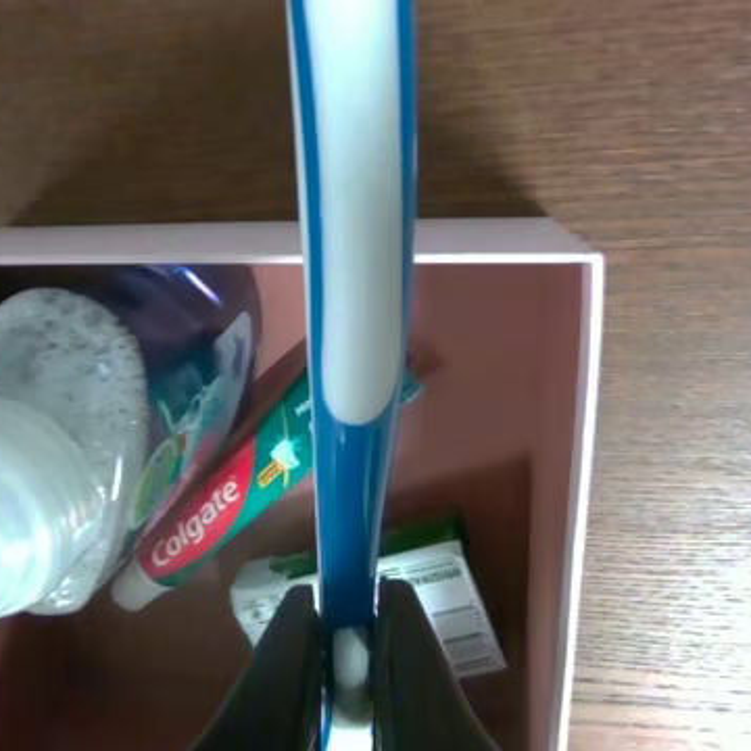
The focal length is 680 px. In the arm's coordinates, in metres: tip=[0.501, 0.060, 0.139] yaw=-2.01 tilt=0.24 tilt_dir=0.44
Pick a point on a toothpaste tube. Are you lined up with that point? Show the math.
Toothpaste tube: pixel (268, 466)
Spot straight below the gripper: (328, 621)
Gap right in the image: about -0.046 m
Gap up in the image: about -0.035 m (measured parallel to the ground, though from here the point appears above the landing spot)
Image right, in the arm's axes = (cos(yaw), sin(yaw)) = (cos(-2.01), sin(-2.01)) = (-0.425, -0.905)
Image up, in the arm's axes = (-sin(yaw), cos(yaw)) = (0.905, -0.425)
Move = gap right * image right + gap up * image up = -0.046 * (-0.425, -0.905) + (-0.035) * (0.905, -0.425) = (-0.012, 0.057) m
Target = tip + move = (0.501, 0.060) + (-0.012, 0.057) = (0.489, 0.117) m
Distance to move = sqrt((-0.012)^2 + 0.057^2) = 0.058 m
Lined up (within 0.02 m)? 0.058 >= 0.02, so no
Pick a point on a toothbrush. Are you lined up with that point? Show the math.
Toothbrush: pixel (351, 34)
Spot straight below the gripper: (328, 621)
Gap right in the image: about 0.005 m
Gap up in the image: about 0.071 m
Image right, in the arm's axes = (cos(yaw), sin(yaw)) = (cos(-2.01), sin(-2.01)) = (-0.425, -0.905)
Image up, in the arm's axes = (-sin(yaw), cos(yaw)) = (0.905, -0.425)
Move = gap right * image right + gap up * image up = 0.005 * (-0.425, -0.905) + 0.071 * (0.905, -0.425) = (0.062, -0.035) m
Target = tip + move = (0.501, 0.060) + (0.062, -0.035) = (0.563, 0.025) m
Distance to move = sqrt(0.062^2 + (-0.035)^2) = 0.071 m
Lined up (within 0.02 m)? 0.071 >= 0.02, so no
